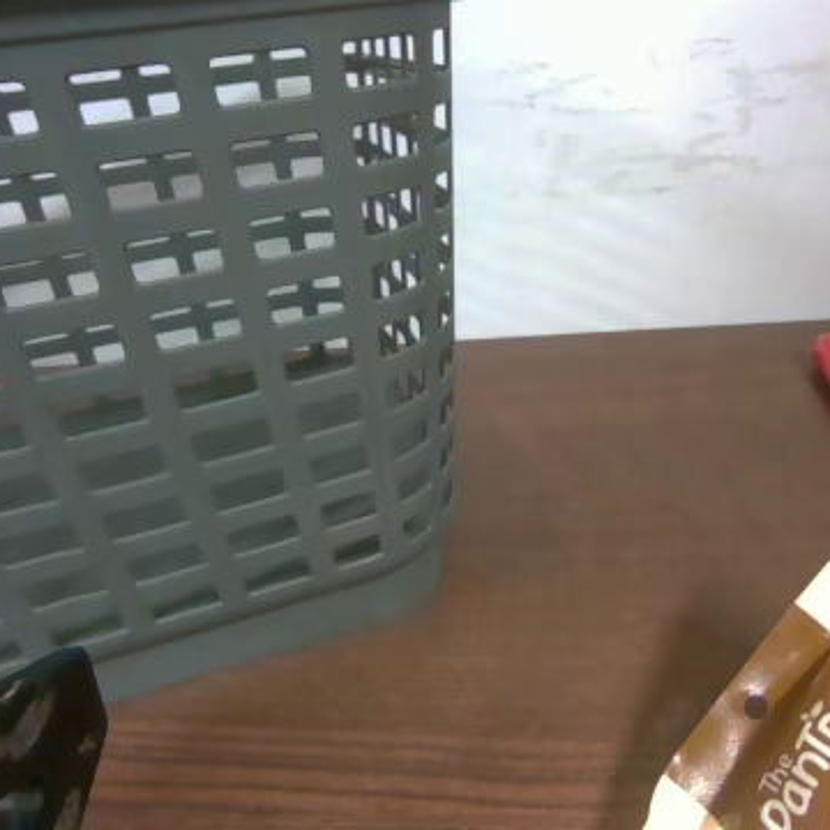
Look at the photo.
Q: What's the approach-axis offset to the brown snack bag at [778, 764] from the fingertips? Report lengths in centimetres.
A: 8.4 cm.
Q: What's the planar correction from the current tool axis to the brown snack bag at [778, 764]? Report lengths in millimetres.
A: Move 81 mm to the right and 113 mm down.
